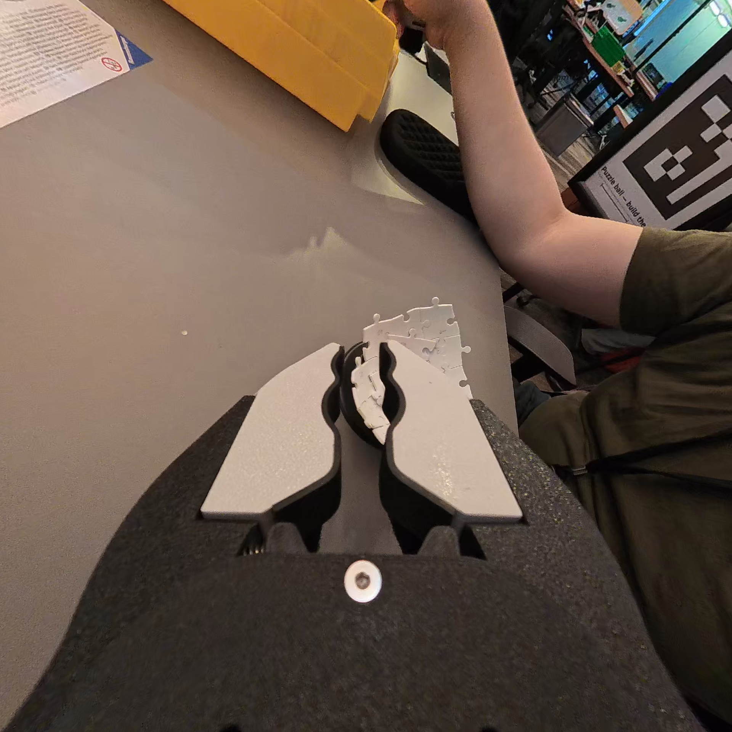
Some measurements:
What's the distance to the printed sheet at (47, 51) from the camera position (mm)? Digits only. 209
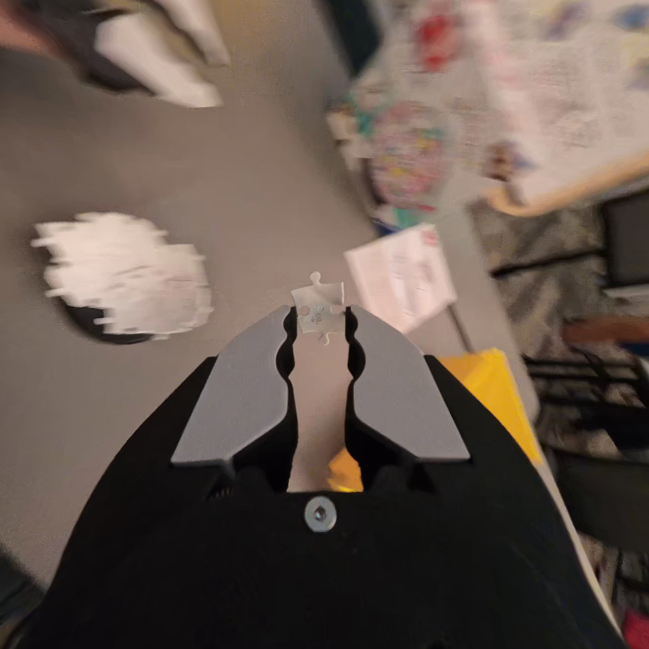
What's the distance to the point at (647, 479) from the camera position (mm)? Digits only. 853
